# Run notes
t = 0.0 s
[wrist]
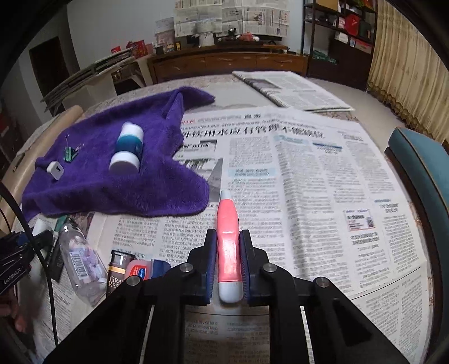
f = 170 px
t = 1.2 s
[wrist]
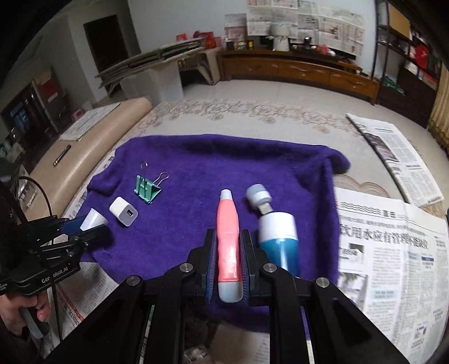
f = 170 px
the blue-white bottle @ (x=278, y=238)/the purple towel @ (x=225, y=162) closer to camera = blue-white bottle
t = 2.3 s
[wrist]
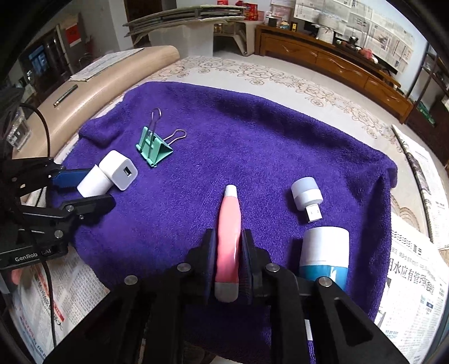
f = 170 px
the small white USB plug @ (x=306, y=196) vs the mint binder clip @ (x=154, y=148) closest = small white USB plug
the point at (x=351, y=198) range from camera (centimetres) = 14.4
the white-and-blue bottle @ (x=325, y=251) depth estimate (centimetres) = 9.0
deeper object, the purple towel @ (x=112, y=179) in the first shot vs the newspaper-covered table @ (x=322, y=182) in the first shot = newspaper-covered table
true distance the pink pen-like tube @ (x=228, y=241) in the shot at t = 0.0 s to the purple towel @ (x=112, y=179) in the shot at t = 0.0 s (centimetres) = 12.1
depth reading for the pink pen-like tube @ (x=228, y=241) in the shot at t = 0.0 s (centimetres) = 11.3
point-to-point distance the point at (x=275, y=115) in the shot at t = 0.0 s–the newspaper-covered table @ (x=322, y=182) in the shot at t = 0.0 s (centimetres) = 12.9
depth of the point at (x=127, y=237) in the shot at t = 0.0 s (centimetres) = 14.2
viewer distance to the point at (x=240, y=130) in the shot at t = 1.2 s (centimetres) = 30.9
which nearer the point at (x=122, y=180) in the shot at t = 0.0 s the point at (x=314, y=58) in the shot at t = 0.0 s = point at (x=122, y=180) in the shot at t = 0.0 s
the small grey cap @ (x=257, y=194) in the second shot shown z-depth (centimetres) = 18.4
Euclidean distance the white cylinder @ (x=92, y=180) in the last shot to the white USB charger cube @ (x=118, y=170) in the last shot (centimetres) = 3.3
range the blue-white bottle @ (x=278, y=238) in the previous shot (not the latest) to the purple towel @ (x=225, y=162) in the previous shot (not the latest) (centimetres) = 14.6
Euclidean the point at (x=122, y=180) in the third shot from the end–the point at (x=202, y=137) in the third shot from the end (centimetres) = 12.4
